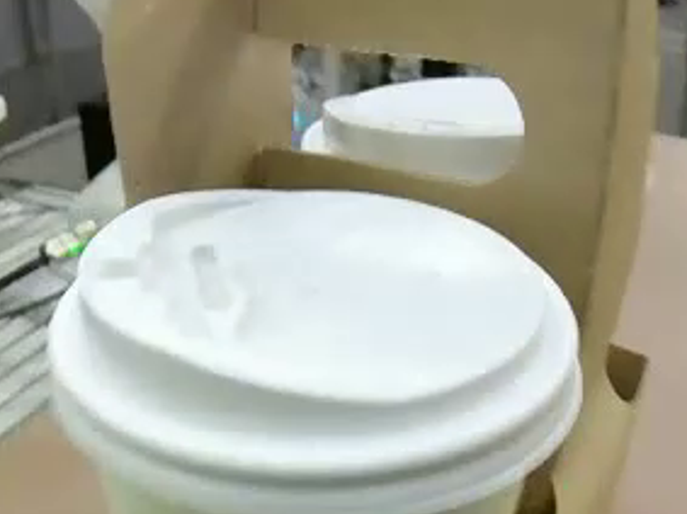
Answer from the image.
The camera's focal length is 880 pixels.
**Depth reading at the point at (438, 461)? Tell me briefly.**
Relative to the camera, the point at (438, 461) sits at a depth of 11.8 cm.

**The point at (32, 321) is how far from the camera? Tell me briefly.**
From the viewpoint of this photo, the point at (32, 321) is 76.0 cm away.

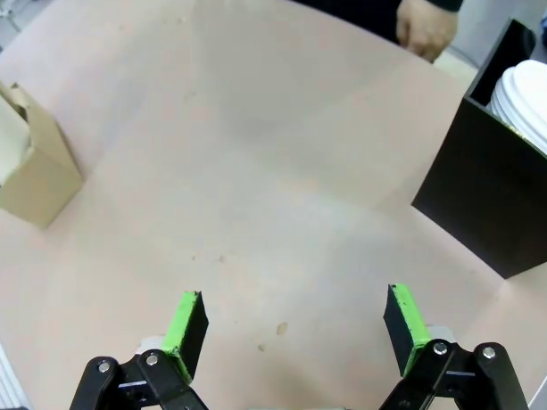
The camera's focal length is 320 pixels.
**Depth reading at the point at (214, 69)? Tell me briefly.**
Relative to the camera, the point at (214, 69) sits at a depth of 36.0 cm.

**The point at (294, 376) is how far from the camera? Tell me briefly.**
From the viewpoint of this photo, the point at (294, 376) is 22.6 cm away.

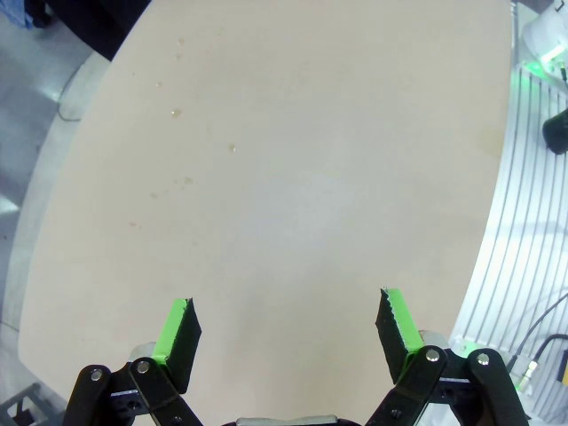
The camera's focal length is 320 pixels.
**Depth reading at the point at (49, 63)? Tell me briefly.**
Relative to the camera, the point at (49, 63) sits at a depth of 147.6 cm.

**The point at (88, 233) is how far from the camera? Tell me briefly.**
From the viewpoint of this photo, the point at (88, 233) is 40.3 cm away.

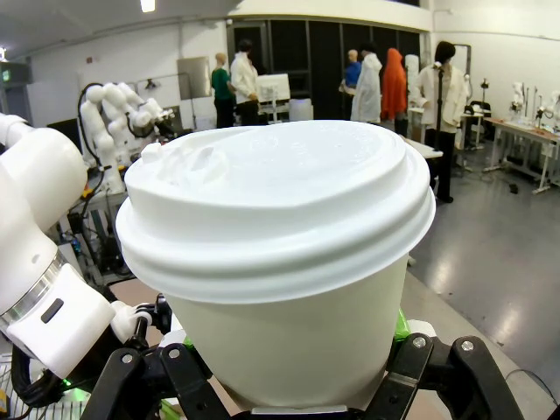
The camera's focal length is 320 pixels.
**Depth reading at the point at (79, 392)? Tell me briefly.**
Relative to the camera, the point at (79, 392) sits at a depth of 63.5 cm.

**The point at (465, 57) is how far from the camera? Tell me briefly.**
From the viewpoint of this photo, the point at (465, 57) is 514.6 cm away.

